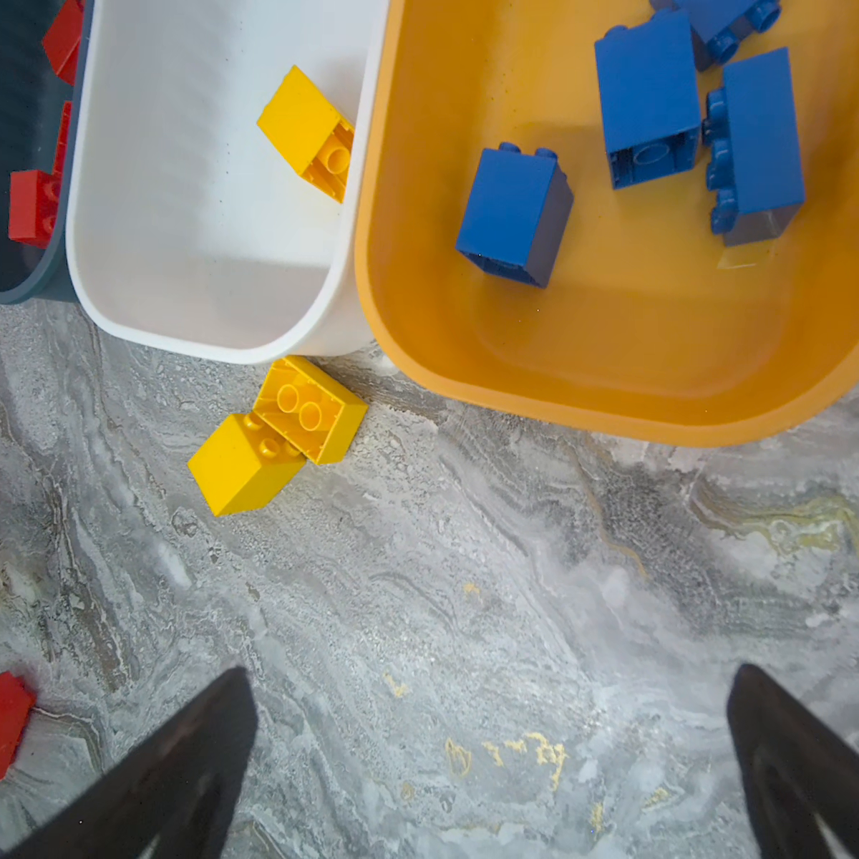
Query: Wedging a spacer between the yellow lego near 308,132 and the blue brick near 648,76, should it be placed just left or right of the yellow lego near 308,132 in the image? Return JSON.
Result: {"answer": "right"}
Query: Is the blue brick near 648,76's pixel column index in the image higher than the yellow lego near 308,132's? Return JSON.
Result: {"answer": "yes"}
